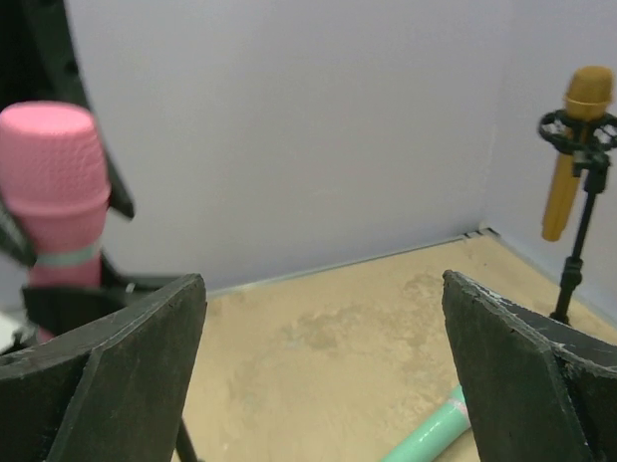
How far from the camera would you say the short round-based black stand at (606, 130) is, in m?
I'd say 0.490 m.
What's the span of the microphone at (51, 170) along its longest direction, in m?
0.086 m, roughly.
